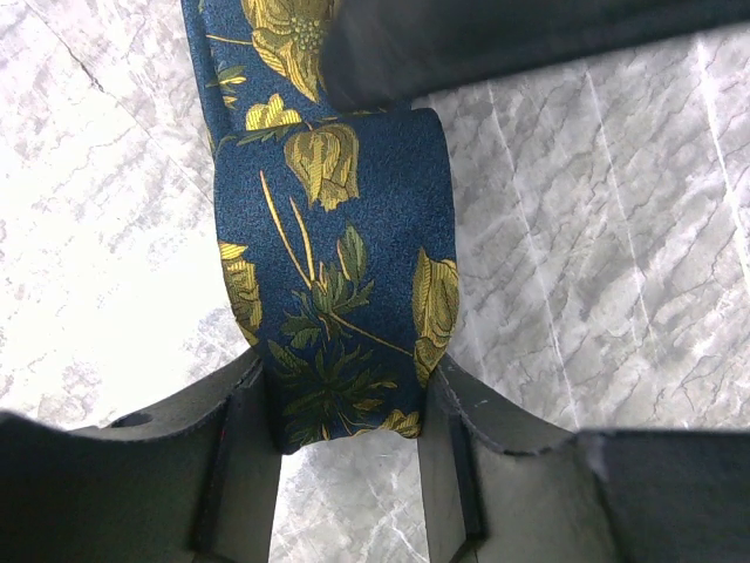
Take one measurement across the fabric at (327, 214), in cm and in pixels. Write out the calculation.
Actual size ≈ 5.2 cm
Endpoints: (218, 231), (452, 195)
Apparent size = √((452 - 218)² + (231 - 195)²) = 237 px
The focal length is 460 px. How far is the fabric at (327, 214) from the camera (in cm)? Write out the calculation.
Depth = focal length × actual size / apparent size = 460 × 5.2 / 237 = 10.1 cm
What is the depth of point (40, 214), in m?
0.15
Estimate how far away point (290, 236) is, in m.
0.10
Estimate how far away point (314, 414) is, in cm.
11.6
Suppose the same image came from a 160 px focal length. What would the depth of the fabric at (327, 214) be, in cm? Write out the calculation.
Depth = focal length × actual size / apparent size = 160 × 5.2 / 237 = 3.5 cm
